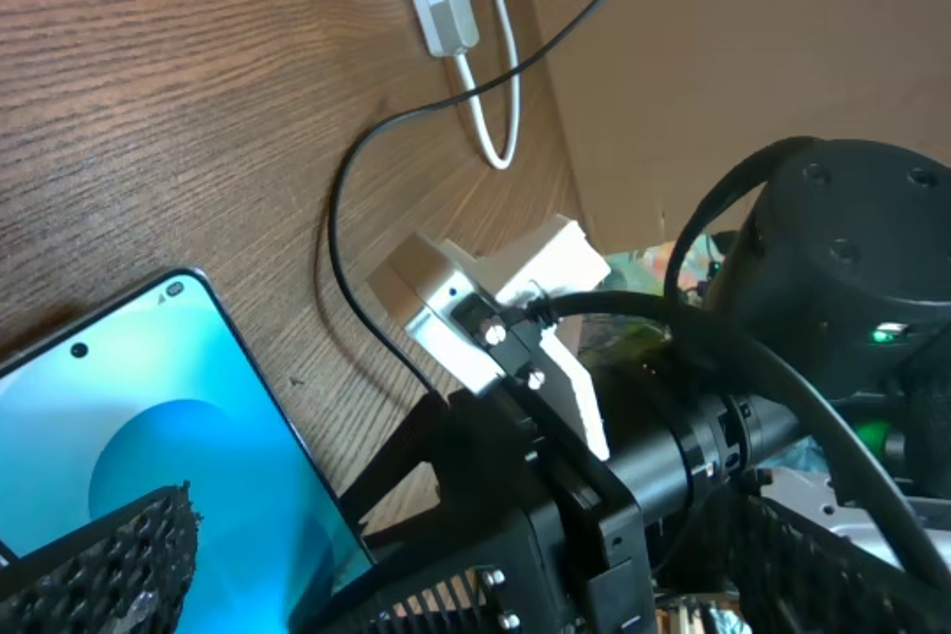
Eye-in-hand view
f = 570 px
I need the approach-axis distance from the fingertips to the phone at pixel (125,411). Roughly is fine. Approximately 5 cm.
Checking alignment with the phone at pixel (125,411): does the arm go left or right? Left.
